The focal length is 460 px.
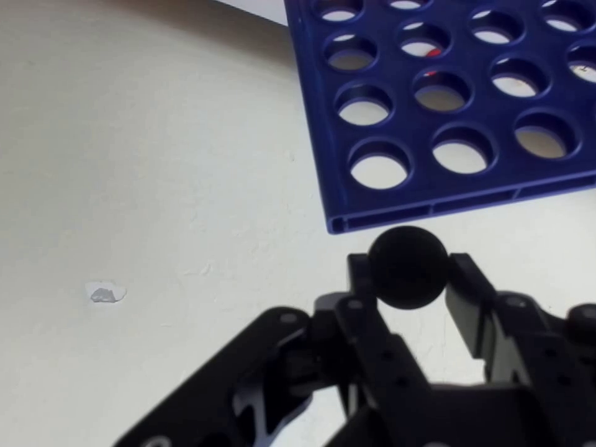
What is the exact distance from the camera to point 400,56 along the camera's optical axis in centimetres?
21.0

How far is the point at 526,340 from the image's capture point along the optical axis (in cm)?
9.8

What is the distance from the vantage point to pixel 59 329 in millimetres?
275

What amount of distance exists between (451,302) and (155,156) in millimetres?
258

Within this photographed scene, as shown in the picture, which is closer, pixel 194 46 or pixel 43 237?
pixel 43 237

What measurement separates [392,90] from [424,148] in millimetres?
34

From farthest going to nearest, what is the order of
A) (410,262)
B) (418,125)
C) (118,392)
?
1. (118,392)
2. (418,125)
3. (410,262)

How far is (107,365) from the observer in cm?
28.0

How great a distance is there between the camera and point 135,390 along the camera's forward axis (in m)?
0.282

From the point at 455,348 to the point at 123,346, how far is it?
27.8cm

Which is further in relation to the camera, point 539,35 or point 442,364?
point 442,364

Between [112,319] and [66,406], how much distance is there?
5.2 cm

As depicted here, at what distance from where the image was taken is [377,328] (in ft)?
0.354

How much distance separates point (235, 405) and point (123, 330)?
0.224 meters

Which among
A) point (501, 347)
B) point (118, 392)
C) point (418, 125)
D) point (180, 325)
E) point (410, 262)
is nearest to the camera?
point (501, 347)

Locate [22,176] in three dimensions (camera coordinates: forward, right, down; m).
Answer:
(0.295, -0.170, -0.029)

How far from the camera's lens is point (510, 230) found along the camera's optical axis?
552 millimetres

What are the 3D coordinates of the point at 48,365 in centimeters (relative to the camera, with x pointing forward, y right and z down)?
(26.5, -13.9, 8.0)

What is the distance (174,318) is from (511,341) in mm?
250

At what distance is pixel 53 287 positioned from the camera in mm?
281

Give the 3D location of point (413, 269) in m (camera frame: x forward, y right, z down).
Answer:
(0.163, 0.042, 0.017)

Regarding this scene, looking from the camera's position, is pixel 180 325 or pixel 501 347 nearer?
pixel 501 347

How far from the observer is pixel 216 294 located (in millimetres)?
331
